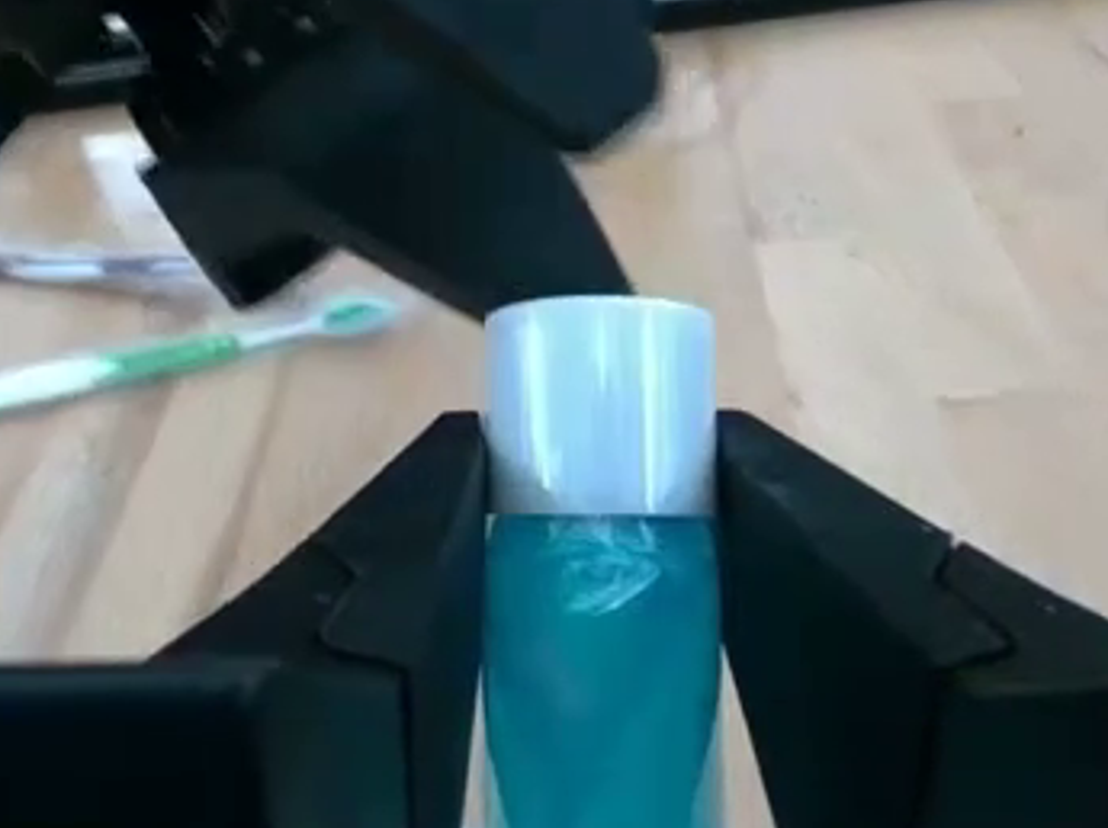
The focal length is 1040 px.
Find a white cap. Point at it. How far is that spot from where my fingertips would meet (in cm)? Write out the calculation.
Where the fingertips would meet: pixel (591, 451), depth ≈ 10.9 cm
White cap: pixel (602, 399), depth ≈ 9.2 cm
Forward = object depth − fingertip depth = 9.2 − 10.9 = -1.7 cm
Right of the fingertips ≈ -0.1 cm
Down from the fingertips ≈ -0.7 cm
Total distance = √(forward² + right² + down²) = √((-1.7)² + (-0.1)² + (-0.7)²) = 1.8 cm
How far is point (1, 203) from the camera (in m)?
0.574
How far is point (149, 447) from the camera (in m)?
0.391
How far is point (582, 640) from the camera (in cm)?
8.8
